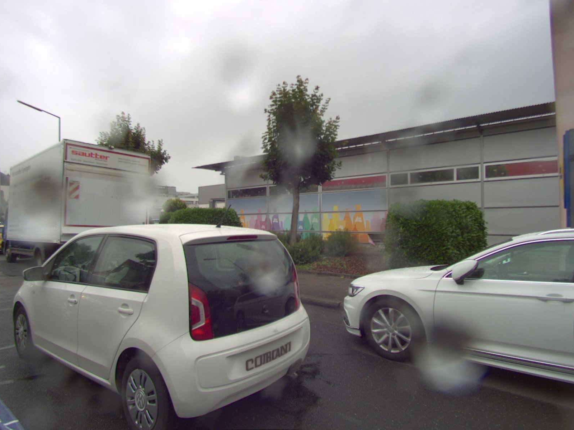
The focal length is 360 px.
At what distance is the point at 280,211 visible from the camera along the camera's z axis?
20.7 metres

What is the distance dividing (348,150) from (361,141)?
3.51 feet

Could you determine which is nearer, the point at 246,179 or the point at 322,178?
the point at 322,178

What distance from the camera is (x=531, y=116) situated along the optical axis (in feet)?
42.9

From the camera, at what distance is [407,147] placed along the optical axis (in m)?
16.1

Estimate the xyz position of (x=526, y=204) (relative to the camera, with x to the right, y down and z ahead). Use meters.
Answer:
(8.55, -0.38, 13.38)

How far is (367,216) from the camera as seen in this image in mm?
17277

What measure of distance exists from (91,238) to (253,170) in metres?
19.3

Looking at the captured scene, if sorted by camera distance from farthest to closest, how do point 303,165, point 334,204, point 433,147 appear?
1. point 334,204
2. point 433,147
3. point 303,165

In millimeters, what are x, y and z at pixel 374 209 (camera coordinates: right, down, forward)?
(4068, -269, 17042)

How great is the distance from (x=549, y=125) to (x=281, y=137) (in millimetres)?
9231

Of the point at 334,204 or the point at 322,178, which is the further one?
the point at 334,204

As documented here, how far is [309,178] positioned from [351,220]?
17.6 ft

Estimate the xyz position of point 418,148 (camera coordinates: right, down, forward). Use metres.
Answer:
(5.62, -2.76, 15.74)

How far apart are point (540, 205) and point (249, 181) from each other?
14713 millimetres

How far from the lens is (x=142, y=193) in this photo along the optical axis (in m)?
11.0

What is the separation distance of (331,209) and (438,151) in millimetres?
5692

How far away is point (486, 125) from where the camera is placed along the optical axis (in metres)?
13.9

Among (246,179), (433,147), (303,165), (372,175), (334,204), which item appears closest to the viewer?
(303,165)

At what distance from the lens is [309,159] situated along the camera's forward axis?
39.2 ft

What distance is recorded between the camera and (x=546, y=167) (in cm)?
1302

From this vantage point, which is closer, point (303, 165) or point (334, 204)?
point (303, 165)

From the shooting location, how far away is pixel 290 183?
1322cm
